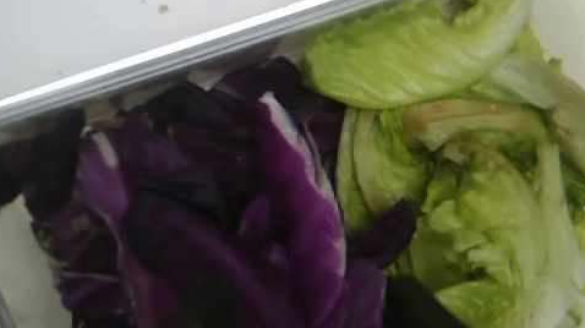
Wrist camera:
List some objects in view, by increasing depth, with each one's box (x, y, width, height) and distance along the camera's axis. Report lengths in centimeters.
green lettuce leaf: [401, 99, 149, 52], 18.4 cm
green lettuce leaf: [335, 109, 37, 126], 19.2 cm
green lettuce leaf: [352, 110, 79, 104], 19.3 cm
green lettuce leaf: [474, 133, 67, 49], 19.3 cm
green lettuce leaf: [421, 160, 39, 54], 19.4 cm
green lettuce leaf: [409, 223, 59, 68], 19.4 cm
green lettuce leaf: [387, 246, 27, 29], 20.0 cm

